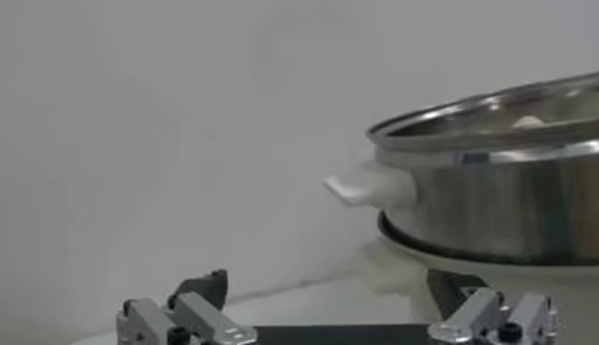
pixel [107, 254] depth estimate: 26.5 in.
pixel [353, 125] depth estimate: 26.7 in.
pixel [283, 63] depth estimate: 25.9 in.
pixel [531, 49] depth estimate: 27.1 in.
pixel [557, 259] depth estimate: 10.0 in.
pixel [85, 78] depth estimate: 25.0 in.
